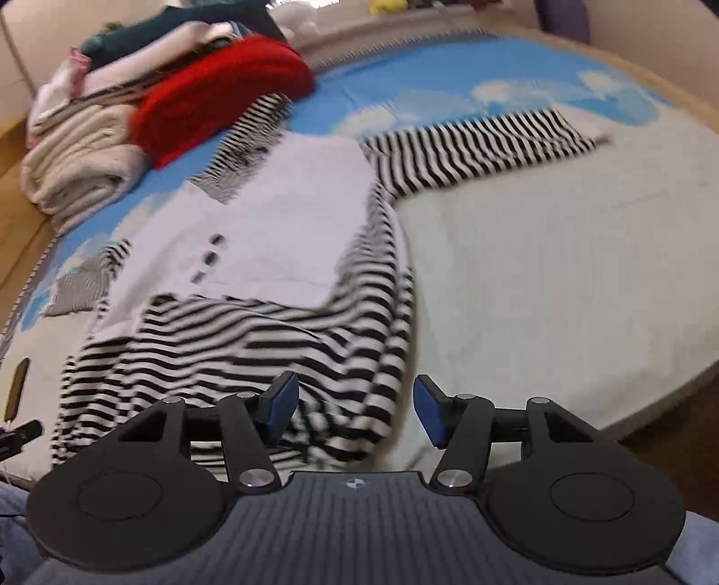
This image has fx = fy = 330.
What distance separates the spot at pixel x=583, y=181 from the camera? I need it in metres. around 0.330 m
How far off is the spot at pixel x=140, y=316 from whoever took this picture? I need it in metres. around 0.389 m
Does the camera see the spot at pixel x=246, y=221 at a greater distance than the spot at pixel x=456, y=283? yes
